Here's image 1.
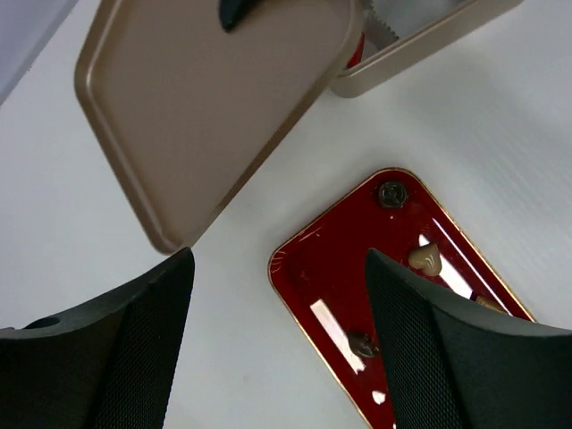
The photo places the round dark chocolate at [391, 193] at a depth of 304mm.
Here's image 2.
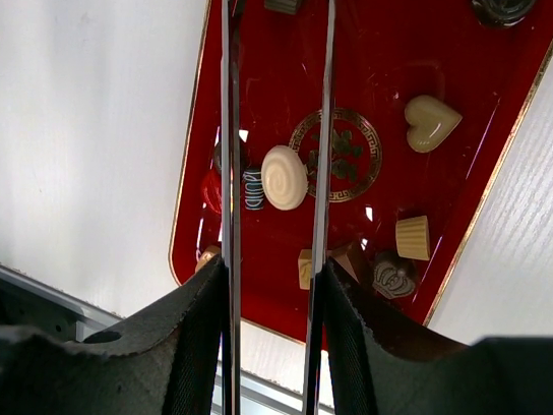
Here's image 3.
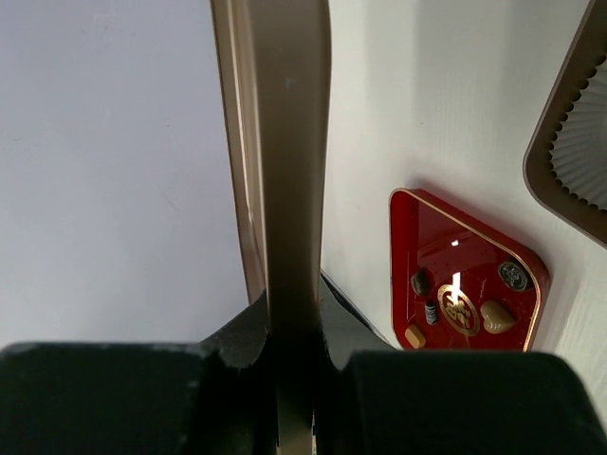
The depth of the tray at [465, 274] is 335mm.
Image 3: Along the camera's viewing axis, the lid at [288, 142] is 63mm out.
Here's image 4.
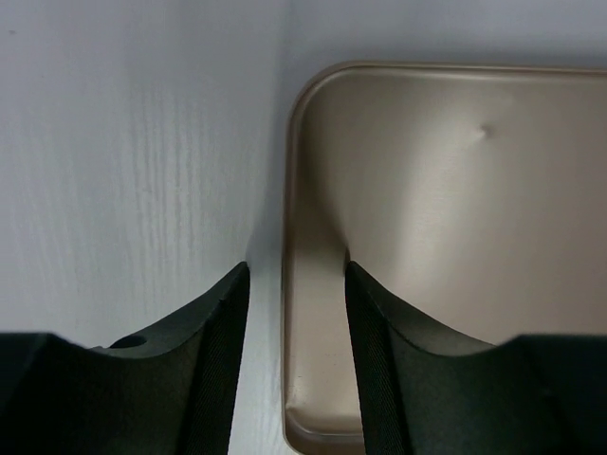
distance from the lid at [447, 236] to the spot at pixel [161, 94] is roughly 119mm
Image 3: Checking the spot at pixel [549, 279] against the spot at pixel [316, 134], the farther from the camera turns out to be the spot at pixel [549, 279].
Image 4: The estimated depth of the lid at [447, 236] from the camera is 149mm.
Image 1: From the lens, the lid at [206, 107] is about 205mm away.
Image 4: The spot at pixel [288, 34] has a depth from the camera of 119mm.
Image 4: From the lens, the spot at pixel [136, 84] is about 125mm away.
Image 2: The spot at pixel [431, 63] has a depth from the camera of 203mm.
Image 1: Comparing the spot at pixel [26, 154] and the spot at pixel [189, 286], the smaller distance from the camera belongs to the spot at pixel [189, 286].
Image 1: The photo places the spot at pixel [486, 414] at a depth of 67mm.
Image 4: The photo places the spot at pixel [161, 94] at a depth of 127mm.
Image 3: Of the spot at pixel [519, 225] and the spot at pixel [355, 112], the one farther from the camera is the spot at pixel [355, 112].
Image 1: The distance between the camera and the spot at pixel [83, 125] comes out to 437mm.
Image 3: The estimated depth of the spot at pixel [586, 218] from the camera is 167mm.
